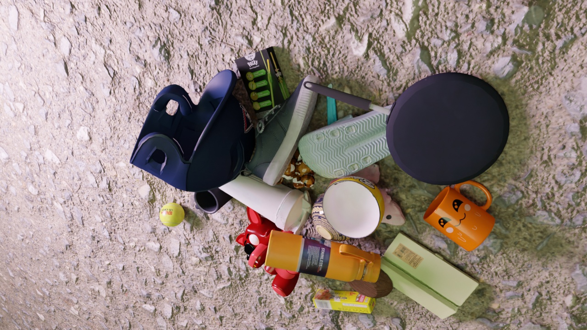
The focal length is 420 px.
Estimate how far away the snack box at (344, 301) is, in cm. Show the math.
Opposite edges: (313, 297), (375, 304)
Physical span: about 15.0 cm
Apparent span = sqrt((375 - 313)^2 + (304 - 297)^2) = 62 px
Depth = focal length * physical span / apparent span = 420 * 15.0 / 62 = 101.6 cm
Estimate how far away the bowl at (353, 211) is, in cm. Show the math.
Opposite edges: (322, 207), (384, 207)
Physical span: about 11.8 cm
Apparent span = 384 - 322 = 62 px
Depth = focal length * physical span / apparent span = 420 * 11.8 / 62 = 79.9 cm
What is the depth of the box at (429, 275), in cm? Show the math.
Opposite edges: (386, 250), (463, 302)
Physical span: about 19.7 cm
Apparent span = sqrt((463 - 386)^2 + (302 - 250)^2) = 93 px
Depth = focal length * physical span / apparent span = 420 * 19.7 / 93 = 89.0 cm
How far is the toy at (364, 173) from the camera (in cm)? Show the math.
Opposite edges: (331, 181), (378, 181)
Physical span: about 9.5 cm
Apparent span = 378 - 331 = 47 px
Depth = focal length * physical span / apparent span = 420 * 9.5 / 47 = 84.9 cm
